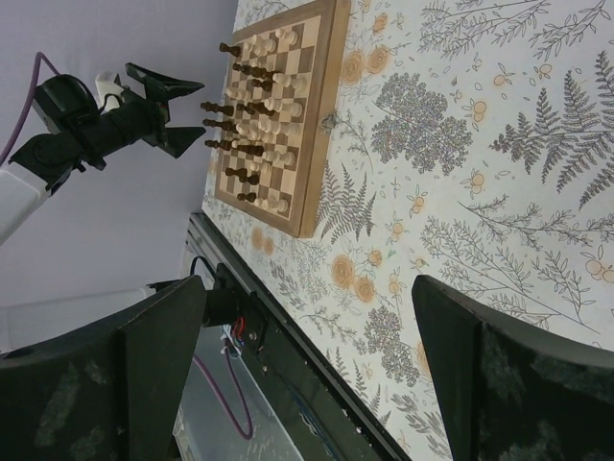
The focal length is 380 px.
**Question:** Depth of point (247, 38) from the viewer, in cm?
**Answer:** 59cm

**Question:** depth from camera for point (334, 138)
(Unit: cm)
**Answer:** 46cm

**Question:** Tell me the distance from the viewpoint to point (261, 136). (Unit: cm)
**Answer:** 55cm

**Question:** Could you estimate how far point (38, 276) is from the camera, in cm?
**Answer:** 76cm

